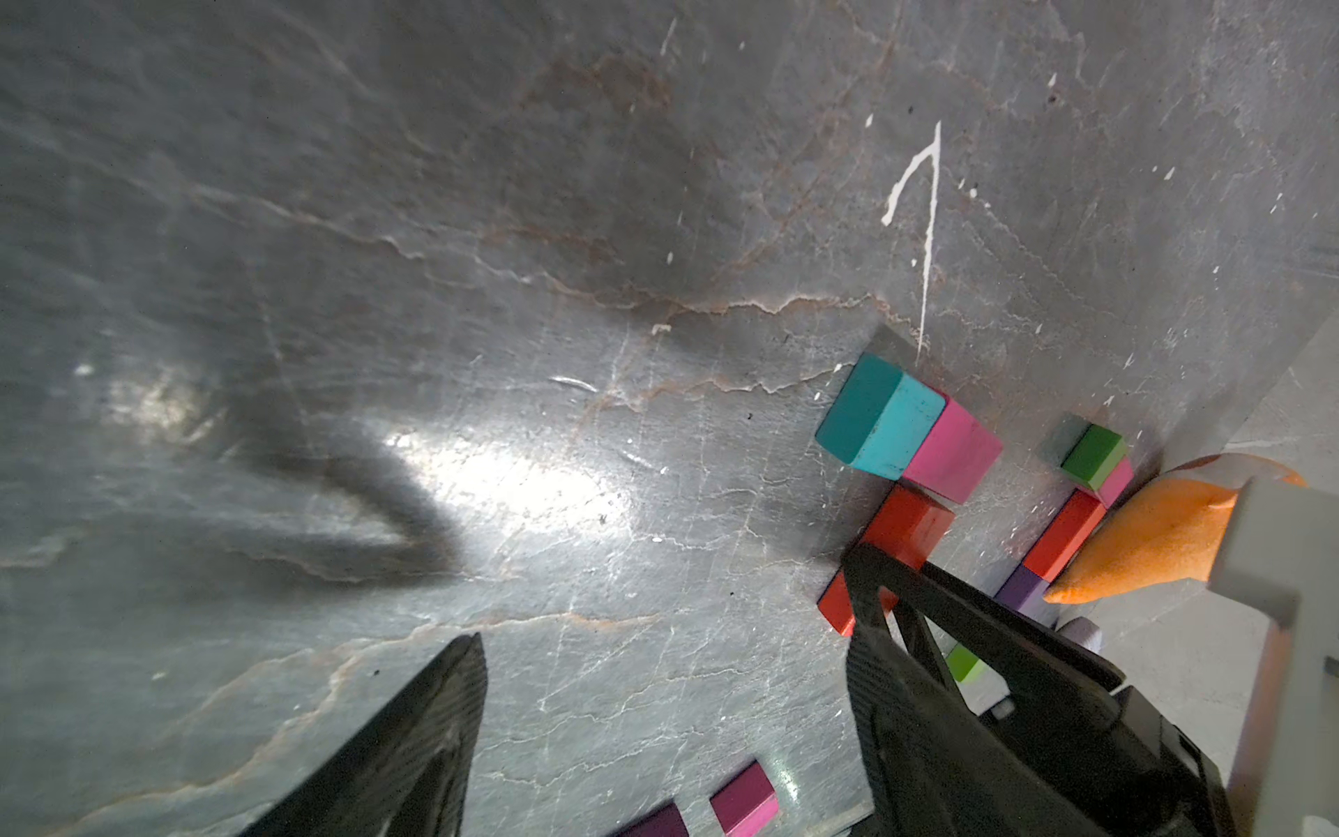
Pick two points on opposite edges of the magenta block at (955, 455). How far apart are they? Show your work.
Actual size ≈ 2.7 cm
Edges: (935, 491), (976, 421)
Apparent size = √((976 - 935)² + (491 - 421)²) = 81 px
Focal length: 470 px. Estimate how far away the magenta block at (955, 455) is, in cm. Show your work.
Depth = focal length × actual size / apparent size = 470 × 2.7 / 81 = 15.7 cm
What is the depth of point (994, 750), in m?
0.06
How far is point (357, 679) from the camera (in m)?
0.10
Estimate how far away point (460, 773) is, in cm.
8.6
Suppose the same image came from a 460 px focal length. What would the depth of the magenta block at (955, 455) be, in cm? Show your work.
Depth = focal length × actual size / apparent size = 460 × 2.7 / 81 = 15.3 cm
